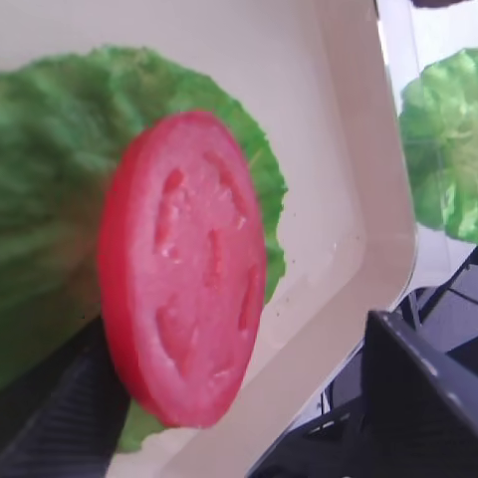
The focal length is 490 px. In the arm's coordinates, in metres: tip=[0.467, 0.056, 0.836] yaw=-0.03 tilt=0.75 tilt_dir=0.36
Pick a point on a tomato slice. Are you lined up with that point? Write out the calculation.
Tomato slice: pixel (185, 310)
Going straight down, the gripper lands at: (246, 328)
Error right in the image ≈ -0.024 m
Error up in the image ≈ 0.011 m
Image right, in the arm's axes = (cos(yaw), sin(yaw)) = (cos(-0.03), sin(-0.03)) = (1.000, -0.030)
Image up, in the arm's axes = (-sin(yaw), cos(yaw)) = (0.030, 1.000)
Move = error right · image right + error up · image up = -0.024 · (1.000, -0.030) + 0.011 · (0.030, 1.000) = (-0.024, 0.012) m
Goal = tip + move = (0.467, 0.056) + (-0.024, 0.012) = (0.443, 0.068) m
Distance to move = √((-0.024)² + 0.012²) = 0.027 m
Lined up (within 0.02 m)? 0.027 ≥ 0.02, so no
